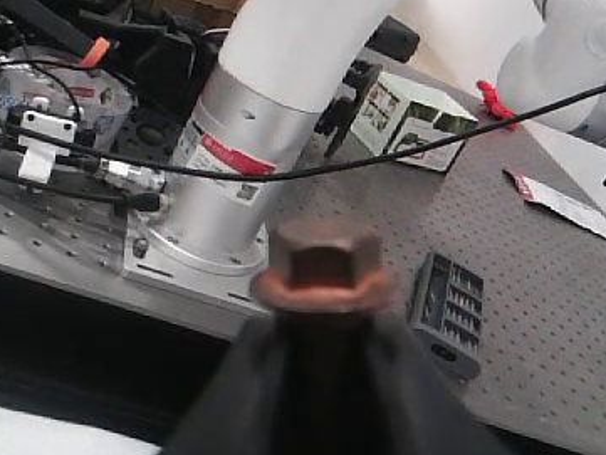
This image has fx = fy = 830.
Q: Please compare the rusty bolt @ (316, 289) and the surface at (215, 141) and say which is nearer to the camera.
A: the rusty bolt @ (316, 289)
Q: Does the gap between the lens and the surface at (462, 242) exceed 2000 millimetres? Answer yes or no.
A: no
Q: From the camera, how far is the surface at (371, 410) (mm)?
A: 100 millimetres
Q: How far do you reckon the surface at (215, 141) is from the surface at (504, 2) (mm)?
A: 1360 millimetres
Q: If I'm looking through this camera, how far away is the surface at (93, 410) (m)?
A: 0.606 metres
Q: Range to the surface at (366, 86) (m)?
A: 0.998 metres
